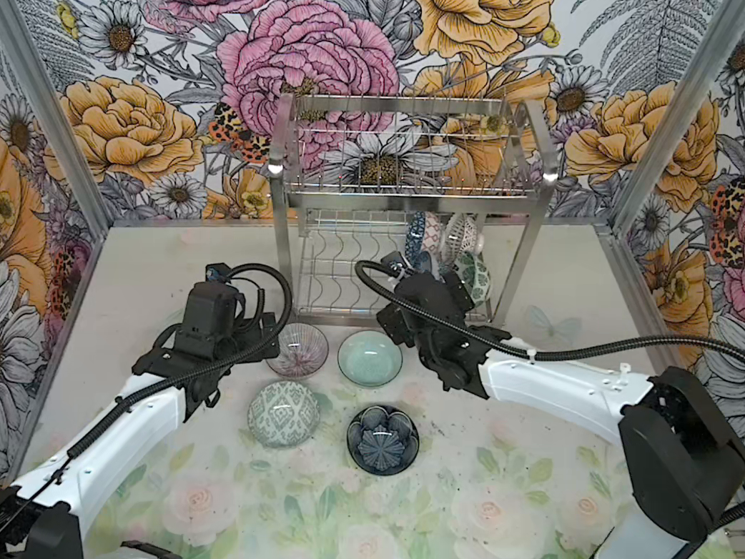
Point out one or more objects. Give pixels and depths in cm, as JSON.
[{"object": "dark navy flower bowl", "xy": [382, 439], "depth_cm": 89.6}, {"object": "grey green patterned bowl", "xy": [282, 413], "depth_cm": 92.5}]
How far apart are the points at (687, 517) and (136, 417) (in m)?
0.508
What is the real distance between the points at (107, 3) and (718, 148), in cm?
108.5
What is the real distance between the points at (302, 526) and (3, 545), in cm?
45.3
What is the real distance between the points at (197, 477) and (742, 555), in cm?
85.0
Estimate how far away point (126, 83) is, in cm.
99.8
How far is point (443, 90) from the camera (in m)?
1.023
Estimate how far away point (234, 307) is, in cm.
68.1
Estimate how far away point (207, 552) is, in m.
0.800
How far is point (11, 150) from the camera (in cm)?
92.0
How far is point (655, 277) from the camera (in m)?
1.159
